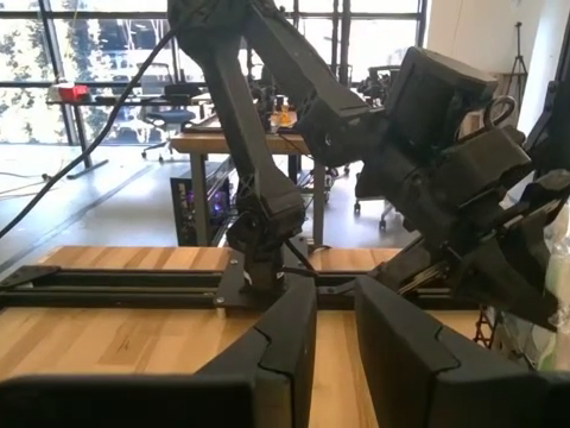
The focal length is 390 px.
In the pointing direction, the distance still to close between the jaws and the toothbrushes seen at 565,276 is 13 cm.
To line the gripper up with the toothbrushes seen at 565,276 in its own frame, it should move 17 cm to the right and 7 cm down.
